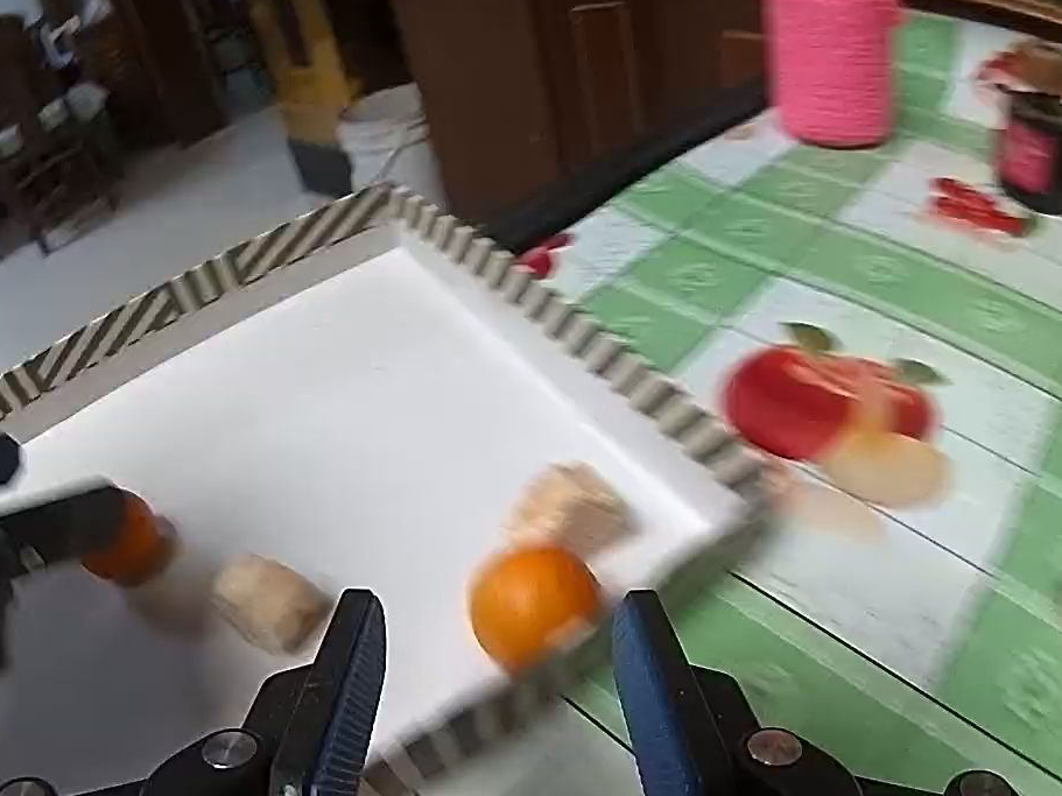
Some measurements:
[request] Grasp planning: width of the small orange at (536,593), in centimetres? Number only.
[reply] 3.2
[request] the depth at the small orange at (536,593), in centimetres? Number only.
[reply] 16.5
